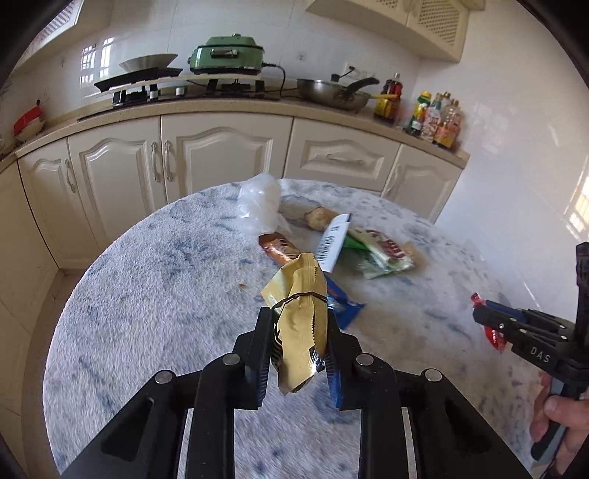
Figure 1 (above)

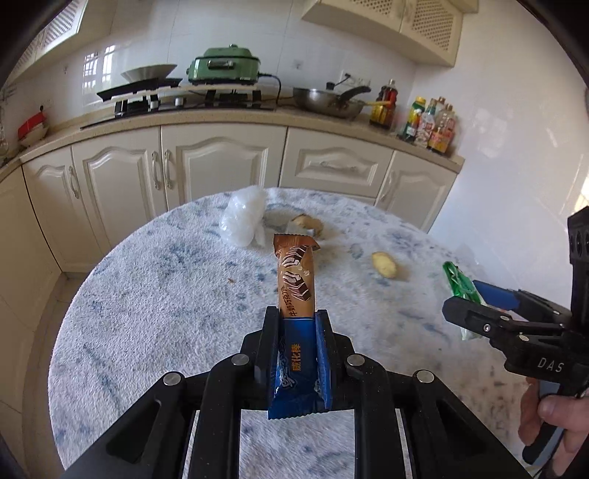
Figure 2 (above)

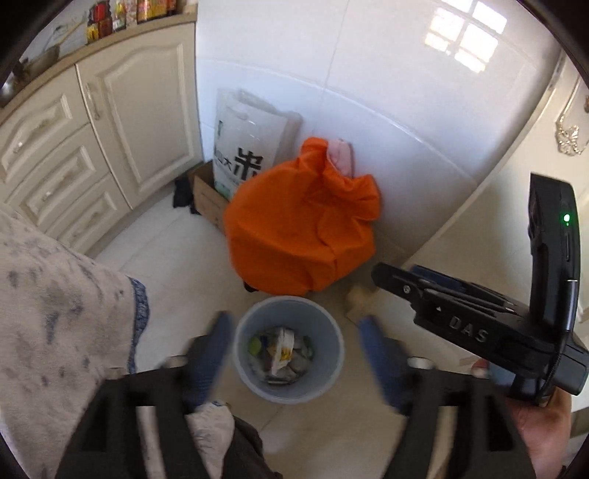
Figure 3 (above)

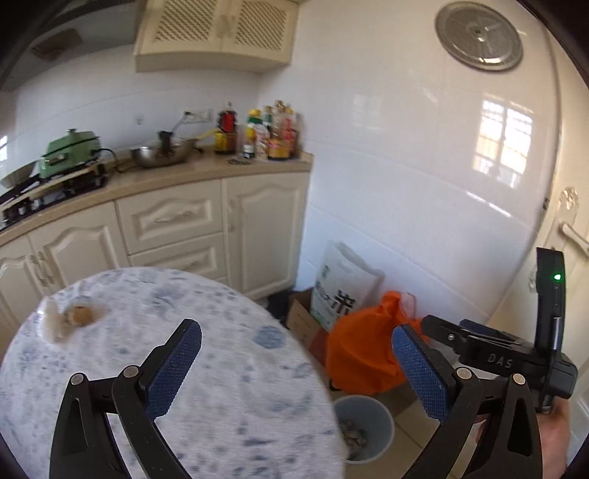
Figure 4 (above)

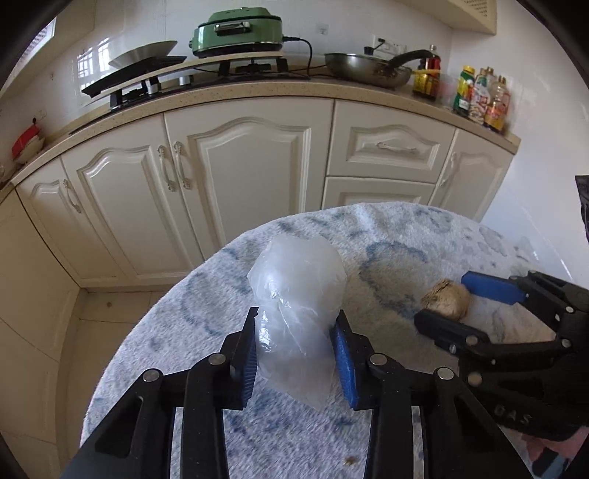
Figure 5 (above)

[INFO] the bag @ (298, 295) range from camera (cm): 10
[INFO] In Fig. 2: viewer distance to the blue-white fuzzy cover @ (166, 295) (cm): 19
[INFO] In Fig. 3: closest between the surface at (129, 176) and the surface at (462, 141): surface at (462, 141)
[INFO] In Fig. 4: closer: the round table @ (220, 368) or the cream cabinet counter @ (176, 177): round table
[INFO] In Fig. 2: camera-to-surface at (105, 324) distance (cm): 15
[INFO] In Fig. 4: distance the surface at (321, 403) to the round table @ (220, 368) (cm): 12
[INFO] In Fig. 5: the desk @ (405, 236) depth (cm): 19
